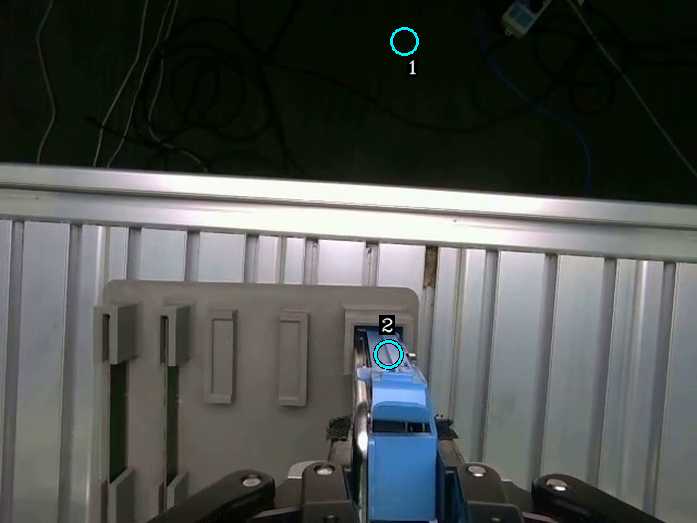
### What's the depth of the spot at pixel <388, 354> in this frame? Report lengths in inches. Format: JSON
{"value_in": 7.4}

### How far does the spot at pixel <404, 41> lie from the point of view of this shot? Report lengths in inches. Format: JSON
{"value_in": 43.1}

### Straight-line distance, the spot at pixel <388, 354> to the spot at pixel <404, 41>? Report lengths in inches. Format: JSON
{"value_in": 43.4}

